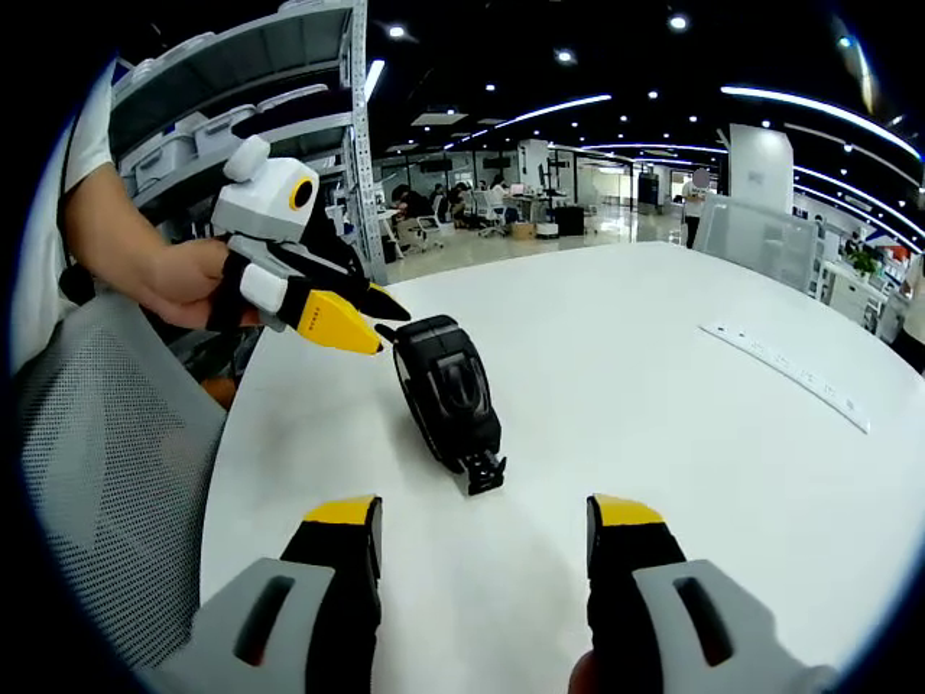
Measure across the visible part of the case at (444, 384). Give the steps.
Actual size ≈ 11.4 cm
Edge pixels: (418, 319), (488, 489)
Size in pixels = √((488 - 418)² + (489 - 319)²) = 184 px
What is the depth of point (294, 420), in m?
0.246
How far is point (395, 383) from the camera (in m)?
0.287
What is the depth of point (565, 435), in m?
0.212
